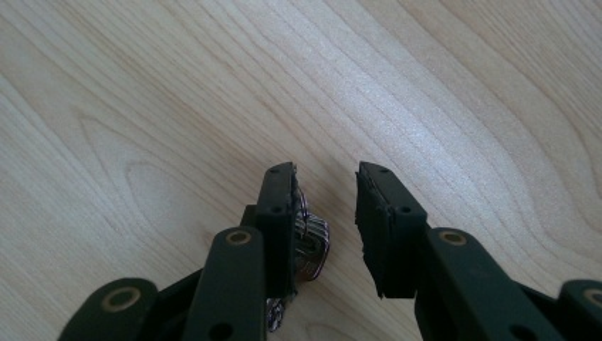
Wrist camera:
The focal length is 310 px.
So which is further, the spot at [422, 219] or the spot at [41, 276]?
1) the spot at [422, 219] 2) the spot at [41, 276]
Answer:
2
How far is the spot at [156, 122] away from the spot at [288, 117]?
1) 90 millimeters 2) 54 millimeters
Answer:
2
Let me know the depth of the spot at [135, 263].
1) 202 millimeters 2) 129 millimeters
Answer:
2
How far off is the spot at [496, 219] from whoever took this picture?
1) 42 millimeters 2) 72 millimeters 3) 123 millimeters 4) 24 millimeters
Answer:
3
